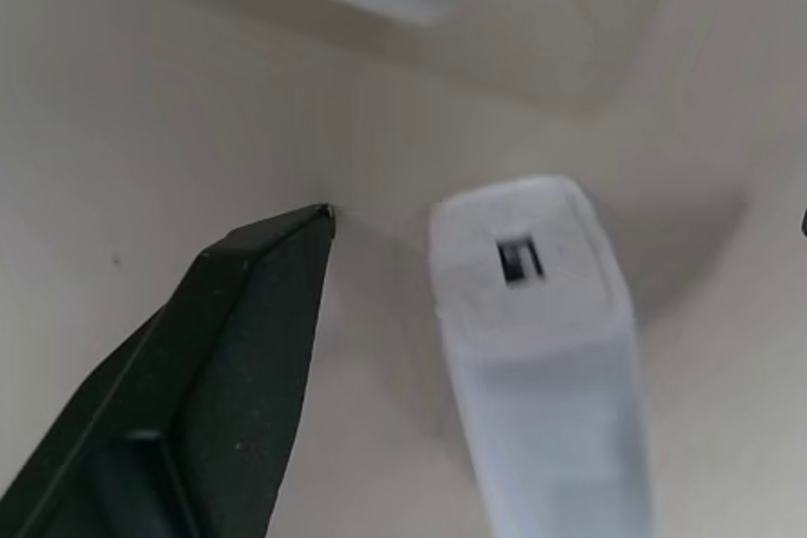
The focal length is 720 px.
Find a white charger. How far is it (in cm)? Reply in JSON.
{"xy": [534, 310], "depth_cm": 8.9}
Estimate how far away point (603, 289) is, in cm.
9.1
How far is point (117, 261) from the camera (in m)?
0.104
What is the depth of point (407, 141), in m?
0.100
